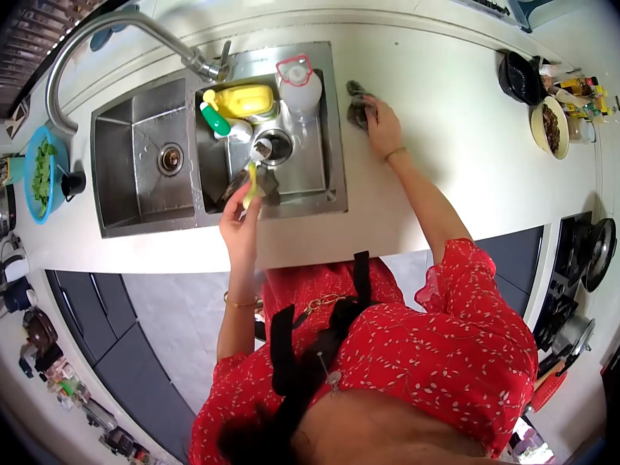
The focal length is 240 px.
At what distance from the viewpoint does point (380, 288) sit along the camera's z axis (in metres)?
0.49

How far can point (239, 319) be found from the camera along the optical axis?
37.1 cm

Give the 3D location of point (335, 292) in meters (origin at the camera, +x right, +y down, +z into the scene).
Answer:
(0.051, 0.121, 0.471)

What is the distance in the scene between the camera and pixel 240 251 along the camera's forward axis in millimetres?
358

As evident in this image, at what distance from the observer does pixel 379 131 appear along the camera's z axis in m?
0.41

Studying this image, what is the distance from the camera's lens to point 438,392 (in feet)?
0.44

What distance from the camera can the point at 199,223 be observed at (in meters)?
0.54

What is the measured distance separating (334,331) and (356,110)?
41.8cm

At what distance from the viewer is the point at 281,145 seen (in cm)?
65.4

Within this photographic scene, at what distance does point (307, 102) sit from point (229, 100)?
18.2 cm

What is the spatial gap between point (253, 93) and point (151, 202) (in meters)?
0.56

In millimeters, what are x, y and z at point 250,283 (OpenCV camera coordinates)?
(-98, 85, 382)

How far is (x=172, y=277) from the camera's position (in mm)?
1357

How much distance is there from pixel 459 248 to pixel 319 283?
13.04 inches

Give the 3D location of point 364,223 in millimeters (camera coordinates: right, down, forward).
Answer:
(122, -21, 532)

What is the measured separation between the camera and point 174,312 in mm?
1430

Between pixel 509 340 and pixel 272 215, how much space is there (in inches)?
25.92

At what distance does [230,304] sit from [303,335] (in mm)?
155
